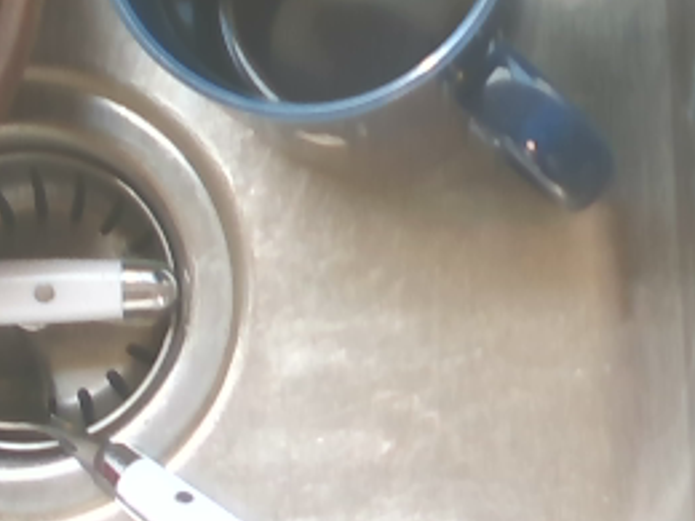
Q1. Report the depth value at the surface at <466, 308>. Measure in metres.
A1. Maybe 0.428 metres.

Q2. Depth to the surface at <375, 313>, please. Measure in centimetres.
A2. It's 43.0 centimetres away.

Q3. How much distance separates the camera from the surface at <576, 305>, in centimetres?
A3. Roughly 42.5 centimetres from the viewpoint.

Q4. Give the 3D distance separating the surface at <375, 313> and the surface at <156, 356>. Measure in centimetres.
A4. That's roughly 6.1 centimetres.

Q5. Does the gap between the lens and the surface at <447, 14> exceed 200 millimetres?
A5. yes

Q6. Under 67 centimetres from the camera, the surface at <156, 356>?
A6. yes

